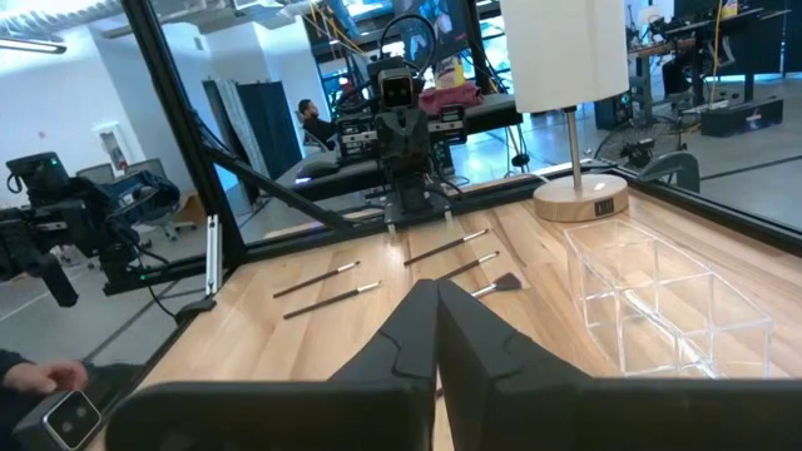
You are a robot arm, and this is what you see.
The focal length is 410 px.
Operator: How far do I need to slide sideways to line up with the brush at (508, 283)? Reply in plain English.
Robot: 11.9 cm right, roughly.
Operator: From this vantage point, how far off is the brush at (508, 283)? Reply in plain English.
Robot: The camera is 48.0 cm from the brush at (508, 283).
